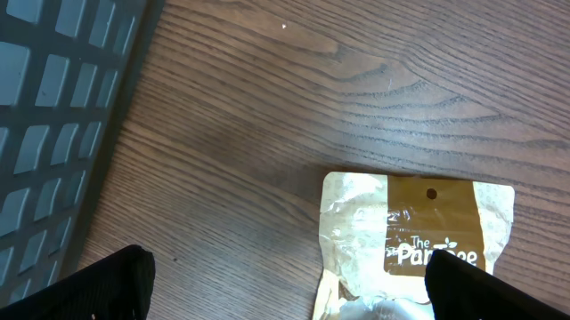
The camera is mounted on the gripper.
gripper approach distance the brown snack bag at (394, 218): 84 mm
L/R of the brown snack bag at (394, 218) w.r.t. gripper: right
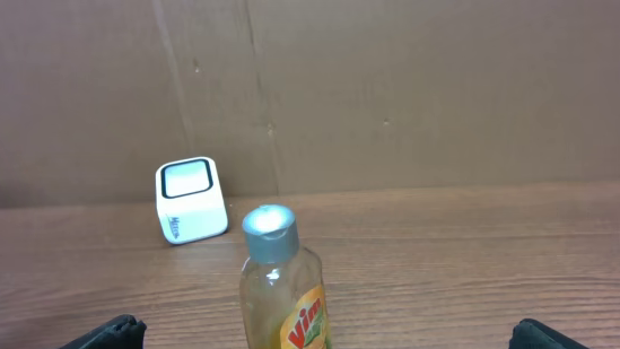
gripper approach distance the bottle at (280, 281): 105 mm
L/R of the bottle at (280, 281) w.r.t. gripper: left
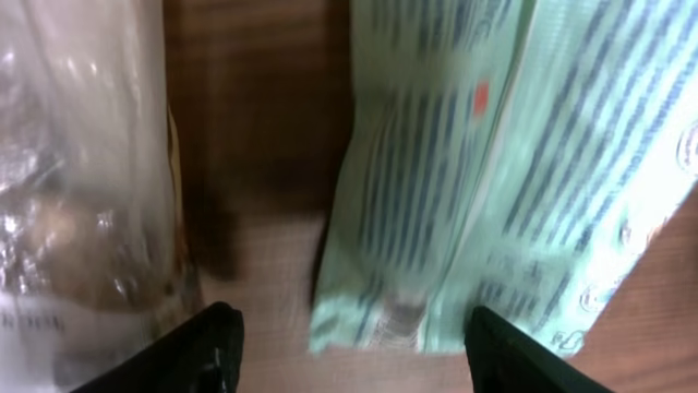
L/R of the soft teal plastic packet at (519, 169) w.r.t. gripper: right
